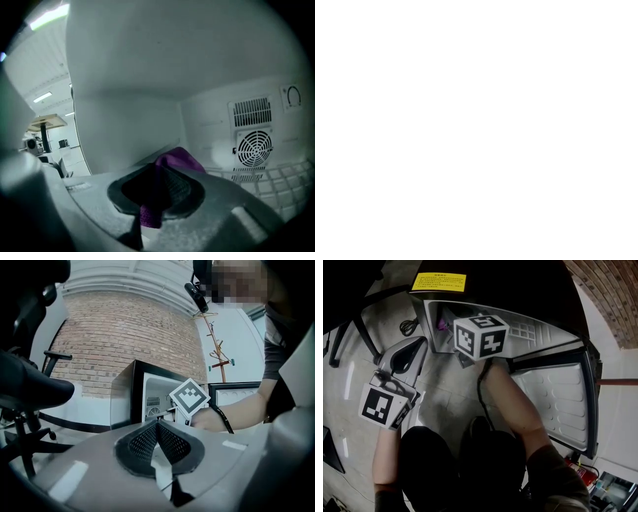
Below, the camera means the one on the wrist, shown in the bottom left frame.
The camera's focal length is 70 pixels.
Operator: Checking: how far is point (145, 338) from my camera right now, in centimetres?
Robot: ~91cm
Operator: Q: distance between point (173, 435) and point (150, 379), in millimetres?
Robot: ~114mm
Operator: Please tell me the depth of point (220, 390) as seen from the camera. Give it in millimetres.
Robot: ~320mm
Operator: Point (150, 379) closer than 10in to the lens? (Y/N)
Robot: Y
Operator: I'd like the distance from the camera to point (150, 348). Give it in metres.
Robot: ~0.92m
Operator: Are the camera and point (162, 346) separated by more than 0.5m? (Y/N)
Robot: Y
